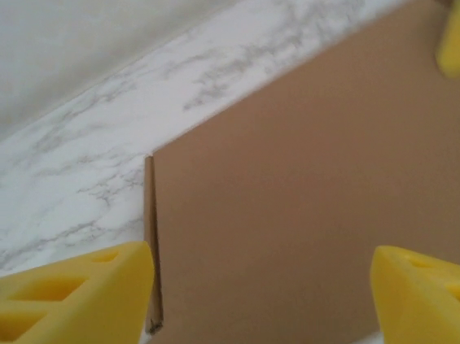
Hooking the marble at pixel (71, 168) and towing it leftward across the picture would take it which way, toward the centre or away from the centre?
away from the centre
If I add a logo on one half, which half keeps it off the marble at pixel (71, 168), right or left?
right
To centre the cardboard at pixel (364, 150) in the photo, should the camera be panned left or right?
right
